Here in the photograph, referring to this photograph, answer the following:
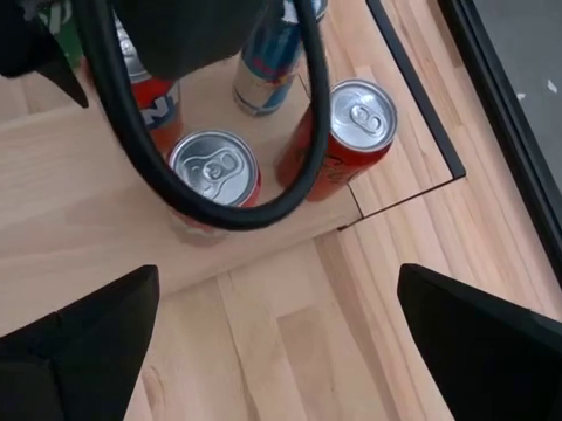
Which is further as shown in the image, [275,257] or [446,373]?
[275,257]

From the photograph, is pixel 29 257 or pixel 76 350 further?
pixel 29 257

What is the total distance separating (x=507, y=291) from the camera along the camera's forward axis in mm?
459

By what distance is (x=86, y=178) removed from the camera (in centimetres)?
32.7

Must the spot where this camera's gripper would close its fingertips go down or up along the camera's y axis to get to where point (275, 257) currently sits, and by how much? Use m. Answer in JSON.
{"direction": "down", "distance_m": 0.031}

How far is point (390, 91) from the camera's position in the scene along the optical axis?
1.577ft

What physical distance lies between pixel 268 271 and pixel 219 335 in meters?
0.079

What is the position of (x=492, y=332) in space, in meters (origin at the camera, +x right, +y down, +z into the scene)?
(0.040, 0.023, 0.075)

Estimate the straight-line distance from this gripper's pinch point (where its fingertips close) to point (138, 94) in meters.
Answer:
0.189

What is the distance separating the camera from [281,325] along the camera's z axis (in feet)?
1.259

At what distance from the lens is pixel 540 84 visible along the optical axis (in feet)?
5.597

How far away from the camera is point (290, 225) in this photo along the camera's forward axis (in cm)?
36.3

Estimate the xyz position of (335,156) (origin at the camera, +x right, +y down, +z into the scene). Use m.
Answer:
(0.037, -0.037, 0.266)

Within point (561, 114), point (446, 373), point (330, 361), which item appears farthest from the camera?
point (561, 114)

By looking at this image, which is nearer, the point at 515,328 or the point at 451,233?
the point at 515,328

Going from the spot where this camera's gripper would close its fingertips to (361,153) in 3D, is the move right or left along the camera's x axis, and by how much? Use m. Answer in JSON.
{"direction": "right", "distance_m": 0.052}

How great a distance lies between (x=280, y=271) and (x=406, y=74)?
0.220 metres

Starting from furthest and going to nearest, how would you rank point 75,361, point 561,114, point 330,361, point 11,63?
point 561,114
point 330,361
point 11,63
point 75,361

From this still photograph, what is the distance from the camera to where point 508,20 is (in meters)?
1.756

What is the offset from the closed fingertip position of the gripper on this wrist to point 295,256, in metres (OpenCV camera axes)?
(0.014, 0.030, 0.294)

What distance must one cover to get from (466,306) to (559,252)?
19.14 inches

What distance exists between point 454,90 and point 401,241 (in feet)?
0.718

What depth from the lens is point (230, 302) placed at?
0.376 metres

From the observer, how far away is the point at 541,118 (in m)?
1.665

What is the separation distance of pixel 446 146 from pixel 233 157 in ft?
0.467

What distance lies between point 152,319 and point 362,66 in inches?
17.87

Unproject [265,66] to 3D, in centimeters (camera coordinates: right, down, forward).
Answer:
(-1.3, -11.5, 30.3)
